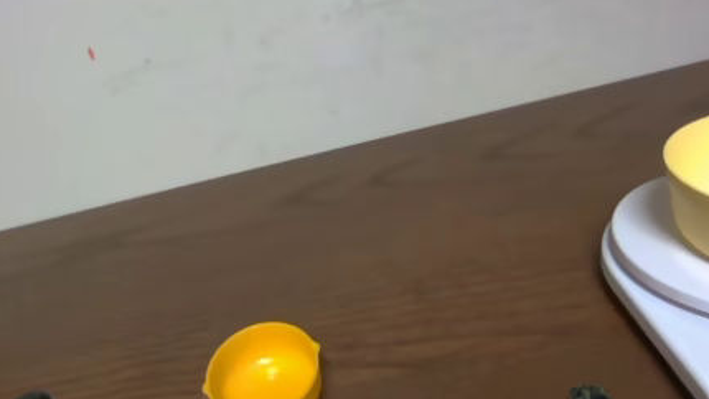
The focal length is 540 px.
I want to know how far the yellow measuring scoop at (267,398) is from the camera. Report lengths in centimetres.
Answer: 30.1
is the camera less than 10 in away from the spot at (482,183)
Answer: No.
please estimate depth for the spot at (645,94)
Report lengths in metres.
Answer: 0.557
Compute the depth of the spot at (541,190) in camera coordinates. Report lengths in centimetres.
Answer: 44.3
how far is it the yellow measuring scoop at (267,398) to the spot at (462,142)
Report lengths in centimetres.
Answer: 34.0
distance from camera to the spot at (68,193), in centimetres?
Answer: 60.4
